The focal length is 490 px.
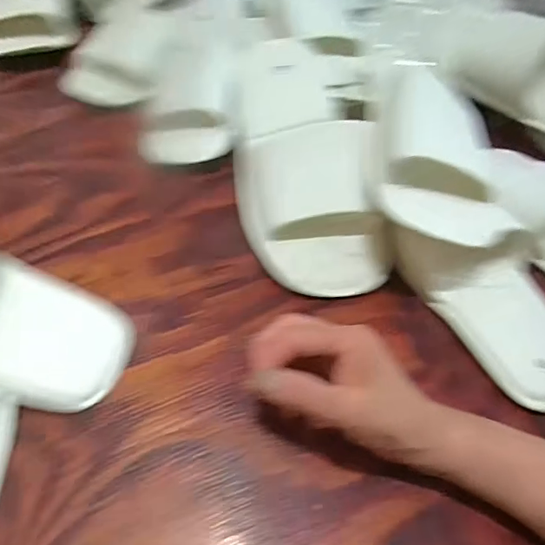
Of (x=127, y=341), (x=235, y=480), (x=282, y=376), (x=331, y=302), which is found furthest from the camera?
(x=331, y=302)

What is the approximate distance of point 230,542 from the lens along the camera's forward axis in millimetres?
306

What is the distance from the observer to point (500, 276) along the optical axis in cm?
40.0

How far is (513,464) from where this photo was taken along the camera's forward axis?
0.283 meters

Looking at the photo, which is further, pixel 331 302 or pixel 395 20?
pixel 395 20

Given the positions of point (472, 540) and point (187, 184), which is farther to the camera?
point (187, 184)

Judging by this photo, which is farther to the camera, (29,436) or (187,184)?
(187,184)

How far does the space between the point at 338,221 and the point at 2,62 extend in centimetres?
46.3

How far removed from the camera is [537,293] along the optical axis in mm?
398

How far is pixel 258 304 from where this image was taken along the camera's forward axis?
404 millimetres

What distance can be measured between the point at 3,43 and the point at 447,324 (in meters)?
0.589

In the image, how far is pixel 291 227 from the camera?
0.418 metres

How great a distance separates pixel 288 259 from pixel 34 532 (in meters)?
0.254

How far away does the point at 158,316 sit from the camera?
39.1 cm

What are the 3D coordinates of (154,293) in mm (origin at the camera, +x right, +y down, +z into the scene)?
(-96, 17, 402)

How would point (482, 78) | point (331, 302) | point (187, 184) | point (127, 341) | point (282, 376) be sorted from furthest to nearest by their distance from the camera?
point (482, 78) > point (187, 184) > point (331, 302) > point (127, 341) > point (282, 376)

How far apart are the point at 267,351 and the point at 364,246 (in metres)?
0.150

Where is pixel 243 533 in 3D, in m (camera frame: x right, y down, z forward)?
(-0.018, 0.163, 0.309)

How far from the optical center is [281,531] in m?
0.311

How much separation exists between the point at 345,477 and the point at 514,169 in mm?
321

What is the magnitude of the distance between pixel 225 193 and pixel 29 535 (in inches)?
11.83

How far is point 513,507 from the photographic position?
0.283 metres

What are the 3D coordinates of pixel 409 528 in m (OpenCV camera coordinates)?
(0.085, 0.159, 0.306)
